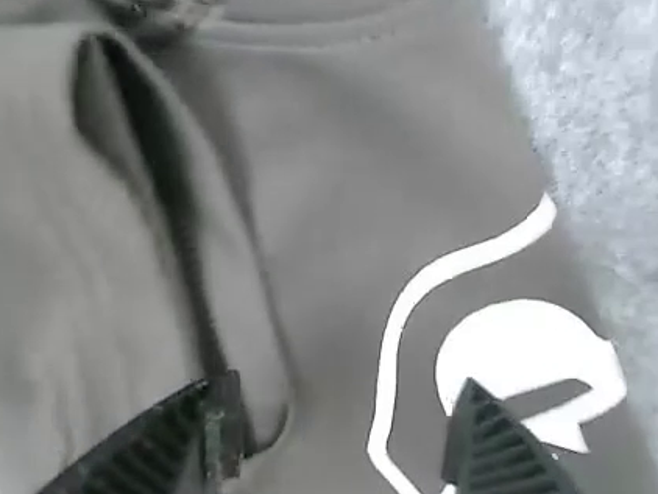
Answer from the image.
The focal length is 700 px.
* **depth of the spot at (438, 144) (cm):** 15.1
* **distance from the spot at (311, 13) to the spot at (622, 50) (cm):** 6.5
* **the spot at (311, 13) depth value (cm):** 14.0
